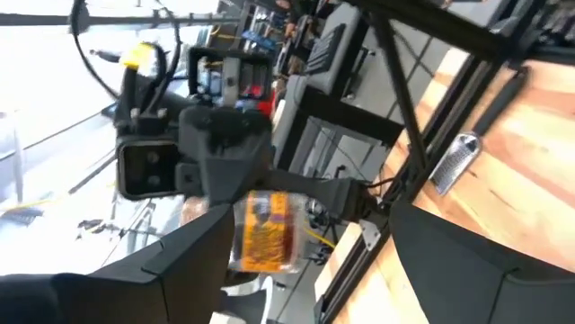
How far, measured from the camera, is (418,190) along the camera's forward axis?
576 millimetres

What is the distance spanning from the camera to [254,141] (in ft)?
0.613

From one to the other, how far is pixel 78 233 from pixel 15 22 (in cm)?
252.2

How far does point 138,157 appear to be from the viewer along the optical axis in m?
0.218

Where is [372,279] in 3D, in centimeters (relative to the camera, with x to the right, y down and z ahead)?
(18.2, 25.2, 63.6)

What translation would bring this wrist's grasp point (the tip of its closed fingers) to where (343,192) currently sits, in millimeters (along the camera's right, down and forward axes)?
(98, 36, 474)

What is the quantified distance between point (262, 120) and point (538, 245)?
1.179 ft

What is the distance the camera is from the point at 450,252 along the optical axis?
0.071m

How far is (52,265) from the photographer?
298.9 cm

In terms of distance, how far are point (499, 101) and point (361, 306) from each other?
1.592 feet

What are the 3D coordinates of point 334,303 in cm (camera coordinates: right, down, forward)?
(11.4, 35.2, 73.3)

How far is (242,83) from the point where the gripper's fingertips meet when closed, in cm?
12.6

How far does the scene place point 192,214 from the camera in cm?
14.6

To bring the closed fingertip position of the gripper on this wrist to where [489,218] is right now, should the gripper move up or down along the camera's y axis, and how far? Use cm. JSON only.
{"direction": "down", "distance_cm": 5.6}

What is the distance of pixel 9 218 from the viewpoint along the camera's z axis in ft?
9.070

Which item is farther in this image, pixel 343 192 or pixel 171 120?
pixel 343 192

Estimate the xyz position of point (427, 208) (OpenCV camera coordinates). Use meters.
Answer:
(0.257, 0.081, 0.541)

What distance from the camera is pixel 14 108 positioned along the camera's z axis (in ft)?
8.268

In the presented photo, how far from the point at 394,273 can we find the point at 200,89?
0.527 metres

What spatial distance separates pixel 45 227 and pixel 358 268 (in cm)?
361.4

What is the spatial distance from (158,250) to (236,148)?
12.5 centimetres

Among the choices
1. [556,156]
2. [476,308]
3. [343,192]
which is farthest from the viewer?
[343,192]

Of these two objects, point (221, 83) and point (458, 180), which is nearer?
point (221, 83)

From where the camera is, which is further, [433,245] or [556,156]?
[556,156]

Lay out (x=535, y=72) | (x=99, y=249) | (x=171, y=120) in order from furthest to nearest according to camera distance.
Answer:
(x=99, y=249) → (x=535, y=72) → (x=171, y=120)

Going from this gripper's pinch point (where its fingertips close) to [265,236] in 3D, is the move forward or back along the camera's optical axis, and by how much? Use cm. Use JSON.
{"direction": "forward", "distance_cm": 2.4}

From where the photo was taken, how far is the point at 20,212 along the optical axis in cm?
282.7
